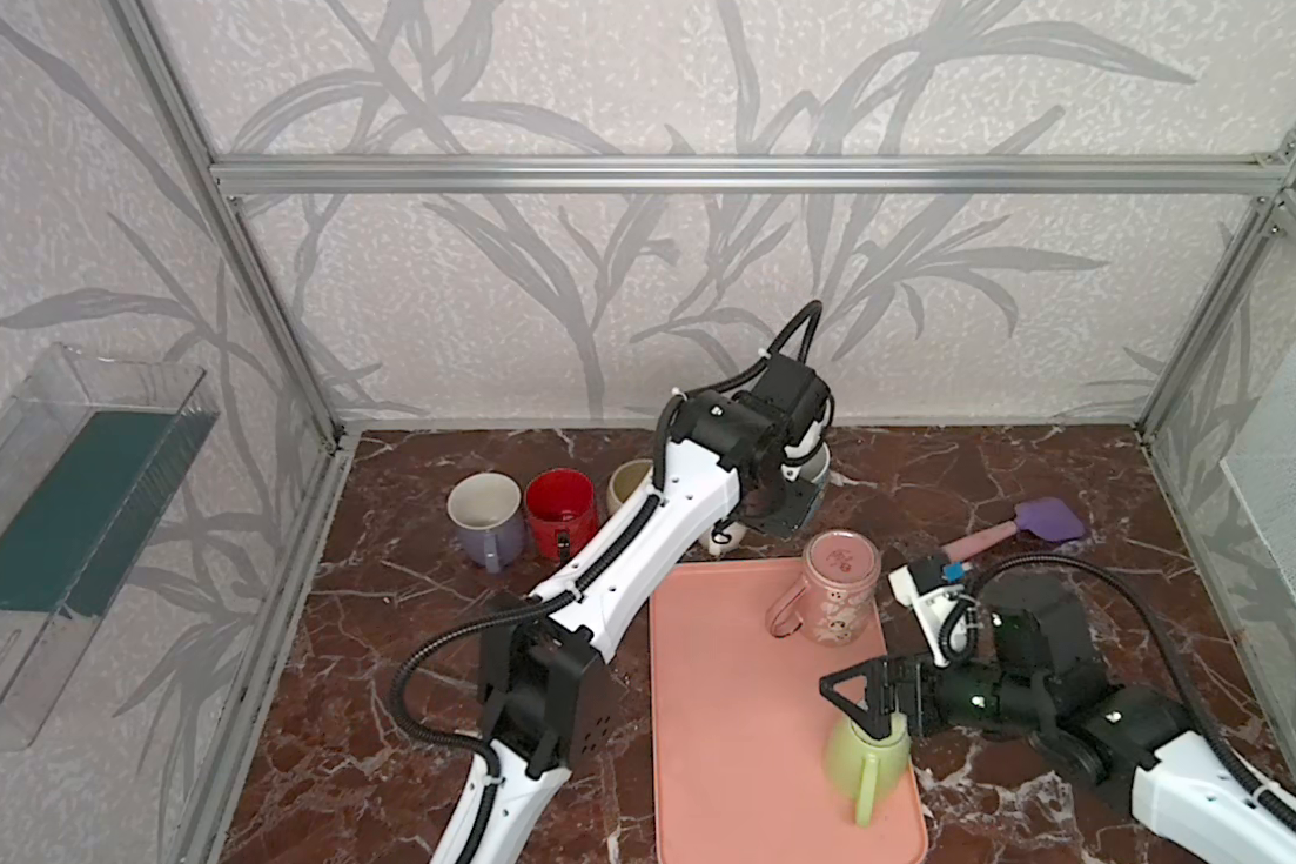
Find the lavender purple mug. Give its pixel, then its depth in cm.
(485, 507), 106.1 cm
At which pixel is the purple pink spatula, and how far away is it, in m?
(1051, 518), 1.140 m
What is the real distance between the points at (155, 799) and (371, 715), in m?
0.23
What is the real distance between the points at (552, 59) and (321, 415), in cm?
62.3
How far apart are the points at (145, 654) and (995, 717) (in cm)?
83.4
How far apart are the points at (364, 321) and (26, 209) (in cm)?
42.7
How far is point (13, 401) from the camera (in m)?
0.71
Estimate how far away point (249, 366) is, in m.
1.09
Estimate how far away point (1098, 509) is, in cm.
115.0
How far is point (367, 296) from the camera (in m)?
1.11
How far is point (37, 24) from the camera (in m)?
0.74
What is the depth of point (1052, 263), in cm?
108.6
